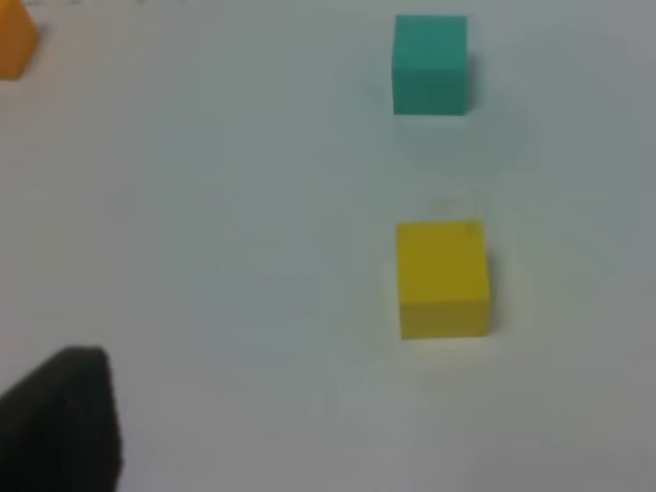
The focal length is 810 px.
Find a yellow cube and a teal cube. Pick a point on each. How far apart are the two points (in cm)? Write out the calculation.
Yellow cube: at (442, 277), depth ~ 35.5 cm
Teal cube: at (431, 64), depth ~ 43.1 cm
Difference across the image ~ 10.4 cm
Depth difference = 43.1 - 35.5 = 7.6 cm
Total distance = sqrt(difference across the image**2 + depth difference**2) = sqrt(10.4**2 + 7.6**2) = 12.9 cm
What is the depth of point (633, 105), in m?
0.454
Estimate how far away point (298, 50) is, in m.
0.495
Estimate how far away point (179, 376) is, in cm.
36.7
